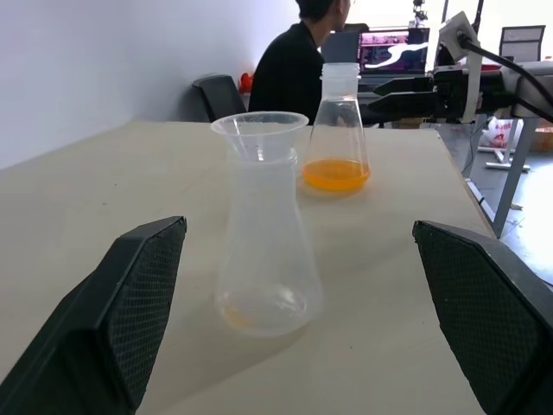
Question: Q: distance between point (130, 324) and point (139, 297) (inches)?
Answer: 0.2 in

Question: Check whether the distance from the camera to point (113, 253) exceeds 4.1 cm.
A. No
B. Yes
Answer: B.

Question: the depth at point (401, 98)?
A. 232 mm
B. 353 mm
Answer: B.

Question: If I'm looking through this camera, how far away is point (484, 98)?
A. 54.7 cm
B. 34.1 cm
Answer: B.

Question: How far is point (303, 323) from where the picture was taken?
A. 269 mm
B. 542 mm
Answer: A.

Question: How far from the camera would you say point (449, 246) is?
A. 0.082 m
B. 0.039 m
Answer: A.

